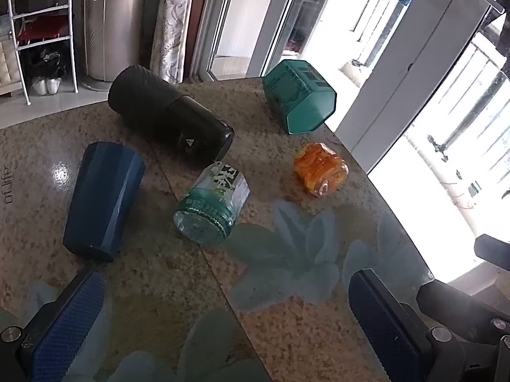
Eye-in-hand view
To tow the black tumbler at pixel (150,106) toward the nearer side edge of the picture, do you pull it left? Yes.
If this picture were projected onto a screen, which side would the black tumbler be on for the audience in front: right or left? Left.
